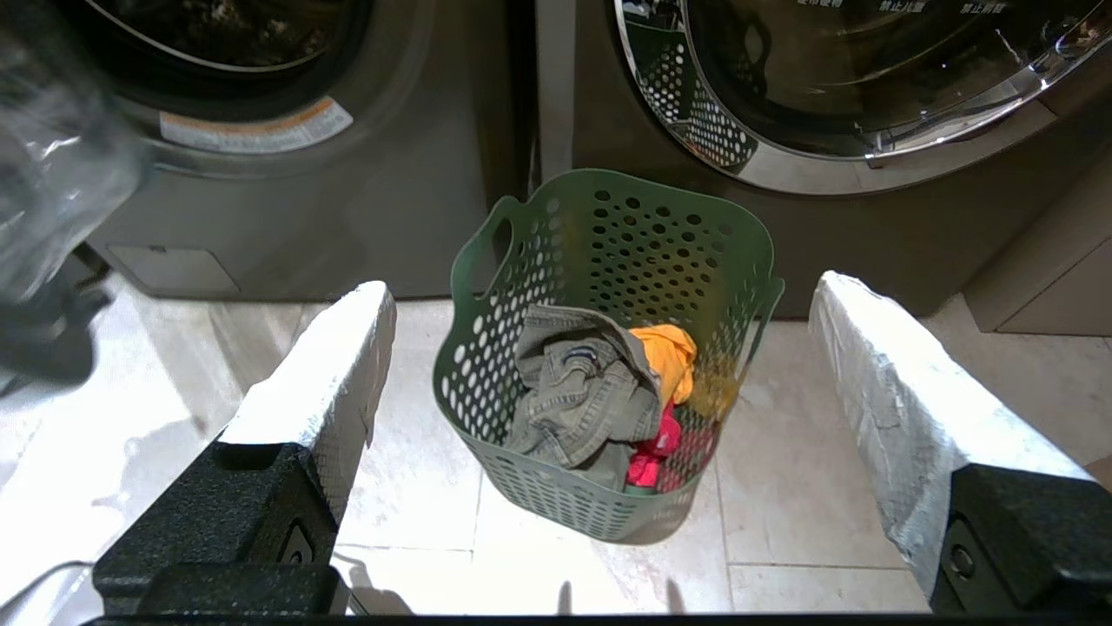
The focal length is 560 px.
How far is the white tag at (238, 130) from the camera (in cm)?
73.6
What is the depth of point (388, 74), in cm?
64.8
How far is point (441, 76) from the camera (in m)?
0.63
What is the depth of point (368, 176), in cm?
73.9
